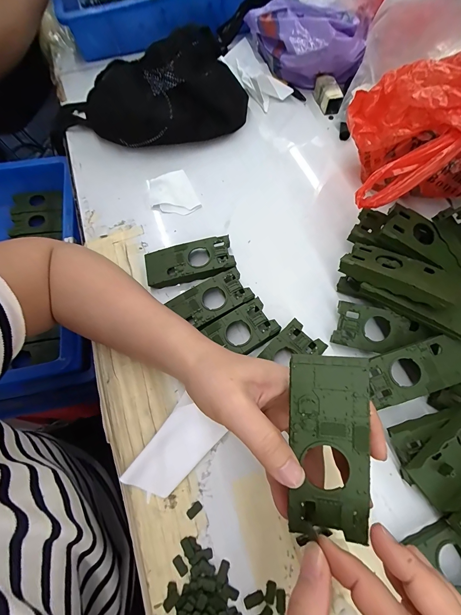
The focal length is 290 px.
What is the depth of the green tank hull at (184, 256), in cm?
34.6
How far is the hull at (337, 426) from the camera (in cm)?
16.9
